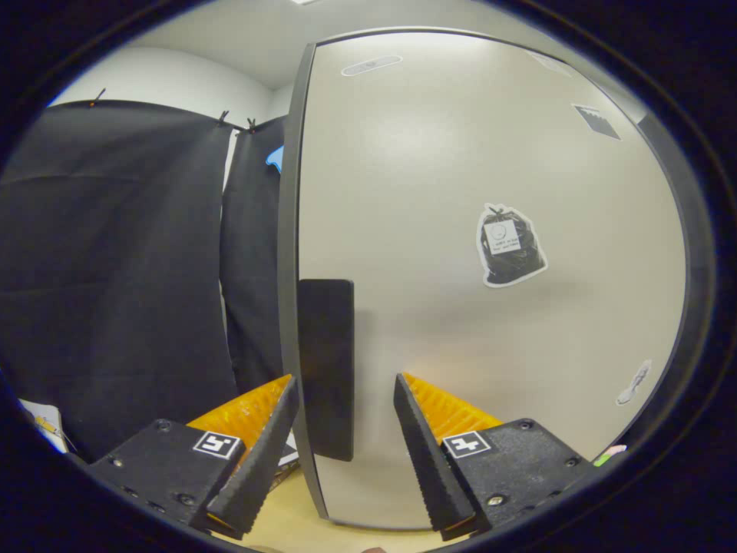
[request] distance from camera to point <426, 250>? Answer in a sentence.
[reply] The depth is 5 inches.
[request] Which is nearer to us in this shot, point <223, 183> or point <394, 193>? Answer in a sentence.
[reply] Point <394, 193> is in front.
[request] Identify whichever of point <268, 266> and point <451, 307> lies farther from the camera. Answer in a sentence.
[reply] My answer is point <268, 266>.
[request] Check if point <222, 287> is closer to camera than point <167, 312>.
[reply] nope
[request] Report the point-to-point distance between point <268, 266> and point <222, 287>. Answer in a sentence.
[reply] My estimate is 9 inches.
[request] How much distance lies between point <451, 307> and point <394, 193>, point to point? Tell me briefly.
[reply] ~3 inches
